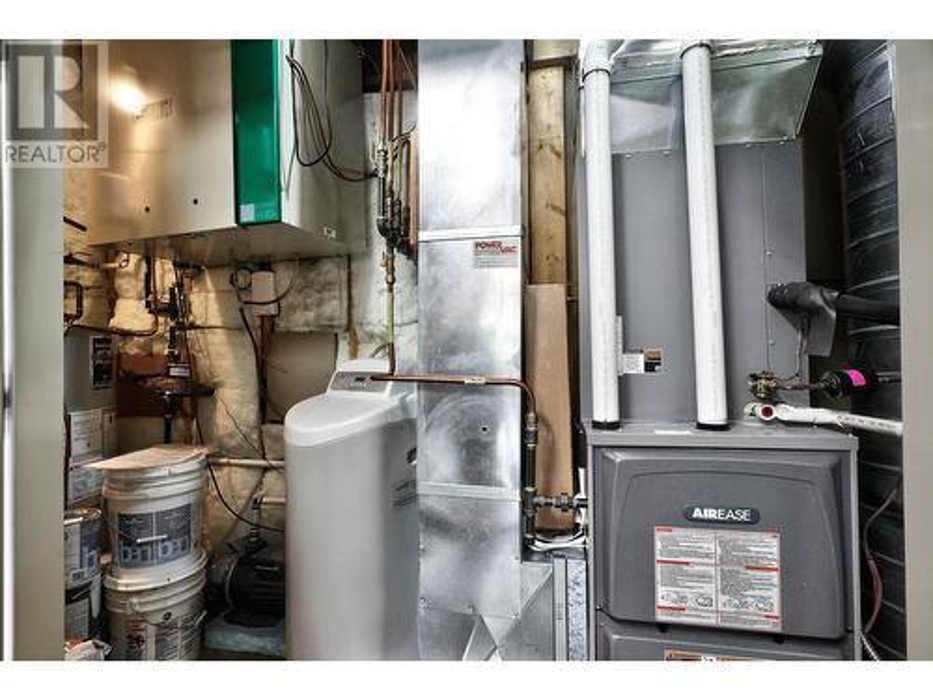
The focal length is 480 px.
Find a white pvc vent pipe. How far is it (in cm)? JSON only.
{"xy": [599, 236], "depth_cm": 90.3}
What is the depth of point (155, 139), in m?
1.264
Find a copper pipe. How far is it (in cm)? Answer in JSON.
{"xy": [116, 329], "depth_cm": 165.7}
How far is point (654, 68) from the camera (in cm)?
92.3
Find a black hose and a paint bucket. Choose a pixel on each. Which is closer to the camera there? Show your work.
Black hose: pixel (831, 303), depth ≈ 85.2 cm
Paint bucket: pixel (153, 512), depth ≈ 130.3 cm
Depths: 85.2 < 130.3
Closer: black hose
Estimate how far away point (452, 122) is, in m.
0.999
